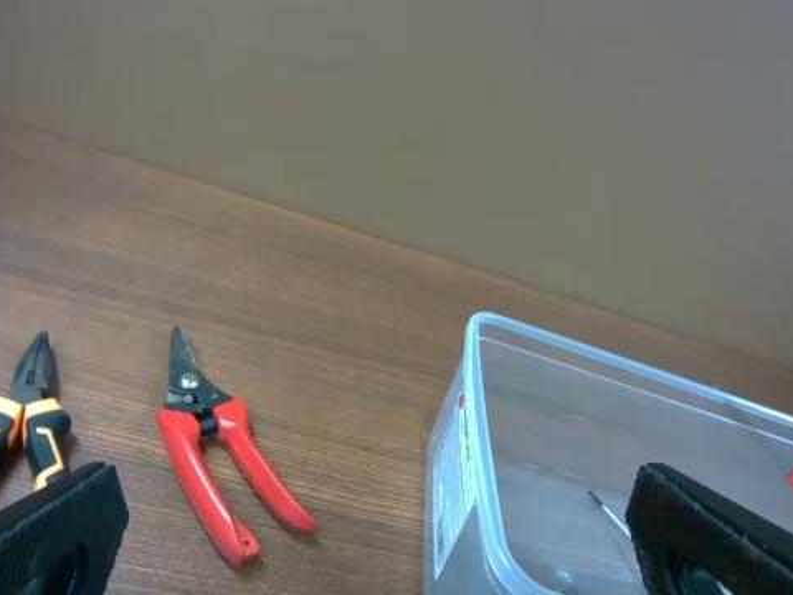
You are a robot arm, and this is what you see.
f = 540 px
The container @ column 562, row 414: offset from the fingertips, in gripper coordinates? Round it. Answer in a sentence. In the end effector's own frame, reaching the container @ column 562, row 414 takes a move of 12 cm to the right, 15 cm down and 21 cm forward.
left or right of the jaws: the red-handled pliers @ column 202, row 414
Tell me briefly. Looks like left.
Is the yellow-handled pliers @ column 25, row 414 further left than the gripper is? yes
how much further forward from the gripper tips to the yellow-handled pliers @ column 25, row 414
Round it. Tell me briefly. 14 cm forward.
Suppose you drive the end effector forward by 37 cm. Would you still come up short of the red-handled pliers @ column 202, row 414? no
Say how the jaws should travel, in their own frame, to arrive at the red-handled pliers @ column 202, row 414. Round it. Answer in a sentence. In the end effector's own frame, reaching the red-handled pliers @ column 202, row 414 takes a move of 10 cm to the left, 12 cm down and 18 cm forward.
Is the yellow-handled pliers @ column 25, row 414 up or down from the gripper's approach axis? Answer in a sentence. For pointing at the yellow-handled pliers @ column 25, row 414, the required vertical shift in the end effector's frame is down.
